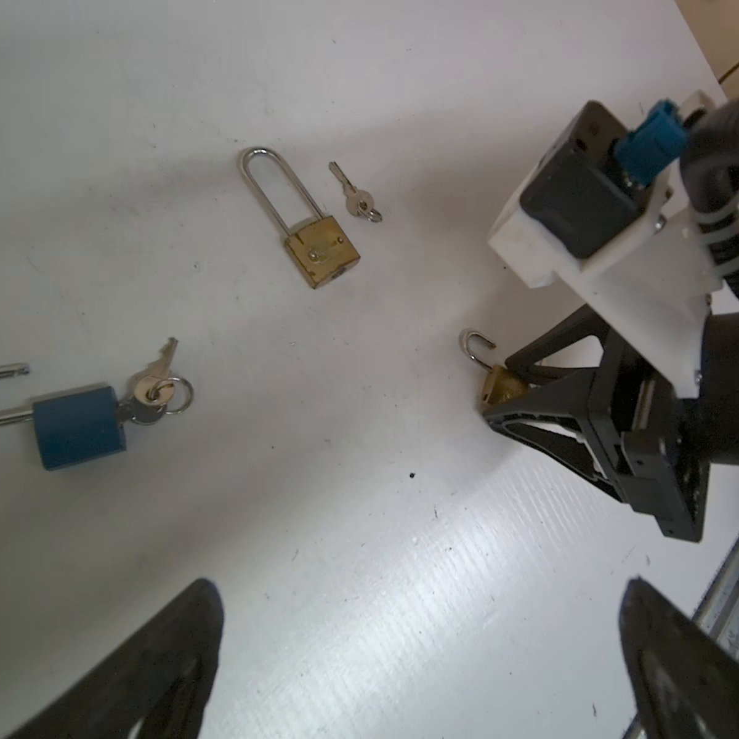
Q: Would you say the end effector should go up or down, in its camera view, to point directly at the brass padlock at [319, 247]?
A: up
Q: How far back from the lens is the brass padlock at [319, 247]?
A: ~8.2 inches
